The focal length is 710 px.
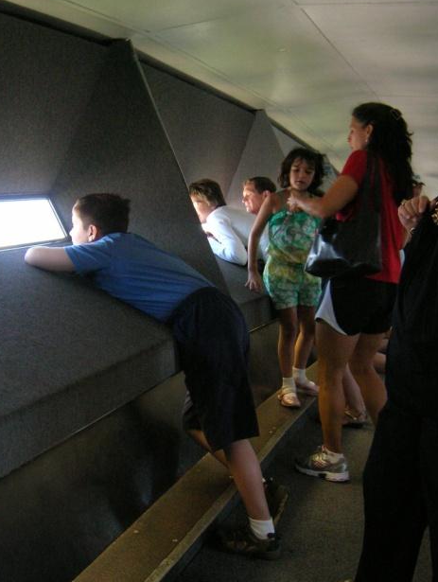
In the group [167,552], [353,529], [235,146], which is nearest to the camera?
[167,552]

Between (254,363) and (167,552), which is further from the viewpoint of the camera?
(254,363)

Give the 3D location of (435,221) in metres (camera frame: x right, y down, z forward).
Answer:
(0.64, -0.20, 2.13)

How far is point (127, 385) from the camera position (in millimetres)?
2817

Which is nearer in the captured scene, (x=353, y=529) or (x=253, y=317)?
(x=353, y=529)

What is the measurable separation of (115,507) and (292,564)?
30.0 inches

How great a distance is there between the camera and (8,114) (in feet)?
11.5

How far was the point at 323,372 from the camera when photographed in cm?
341

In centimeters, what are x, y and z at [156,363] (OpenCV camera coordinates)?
(-26, 31, 301)

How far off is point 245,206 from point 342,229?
3.15 metres

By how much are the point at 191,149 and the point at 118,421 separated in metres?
2.97

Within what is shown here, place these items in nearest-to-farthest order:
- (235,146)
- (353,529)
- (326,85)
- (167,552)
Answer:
(167,552), (353,529), (326,85), (235,146)

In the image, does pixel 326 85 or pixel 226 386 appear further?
pixel 326 85

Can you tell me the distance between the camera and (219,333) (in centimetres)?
290

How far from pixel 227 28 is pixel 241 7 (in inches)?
14.3

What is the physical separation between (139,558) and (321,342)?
1.29 metres

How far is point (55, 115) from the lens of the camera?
12.6ft

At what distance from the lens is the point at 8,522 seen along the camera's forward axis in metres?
2.30

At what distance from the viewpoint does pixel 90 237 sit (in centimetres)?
325

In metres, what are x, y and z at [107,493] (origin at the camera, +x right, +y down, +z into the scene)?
(-0.45, 0.81, 2.83)

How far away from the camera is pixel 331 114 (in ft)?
21.0

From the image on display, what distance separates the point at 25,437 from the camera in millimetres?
2213

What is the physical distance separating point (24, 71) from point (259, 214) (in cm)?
176
